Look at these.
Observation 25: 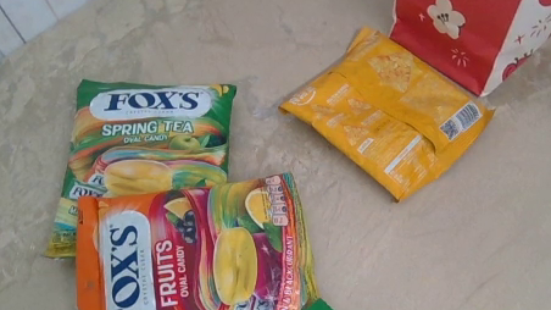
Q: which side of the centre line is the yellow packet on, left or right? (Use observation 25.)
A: right
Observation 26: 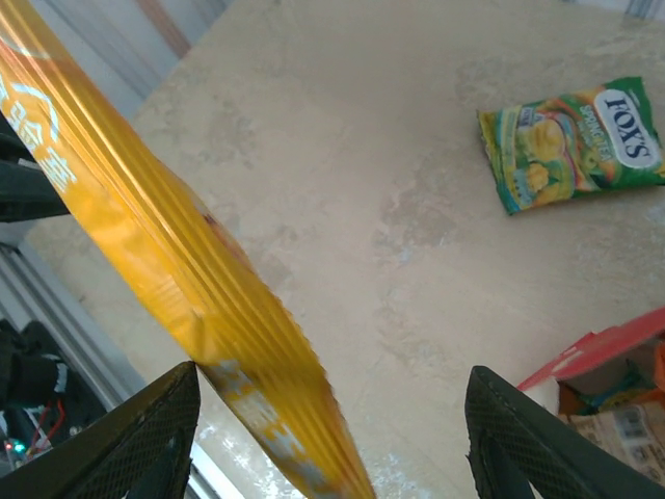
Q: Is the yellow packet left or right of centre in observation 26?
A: left
